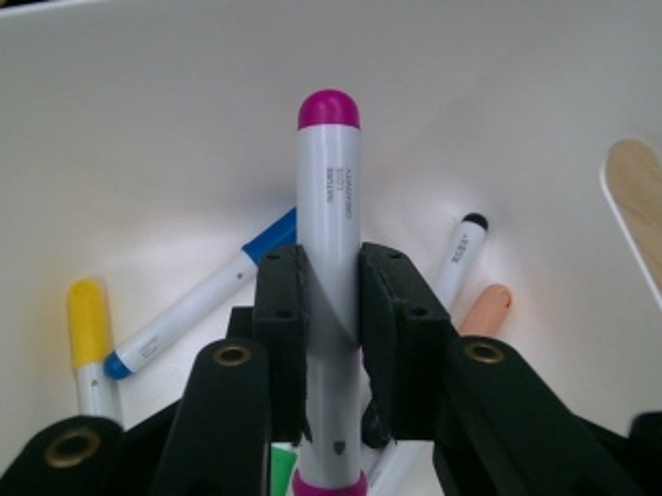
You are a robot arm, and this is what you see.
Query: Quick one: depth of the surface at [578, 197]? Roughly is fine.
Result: The surface at [578, 197] sits about 19 cm away.
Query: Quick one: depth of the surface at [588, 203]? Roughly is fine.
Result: The surface at [588, 203] sits about 19 cm away.
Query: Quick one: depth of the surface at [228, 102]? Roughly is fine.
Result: The surface at [228, 102] sits about 17 cm away.
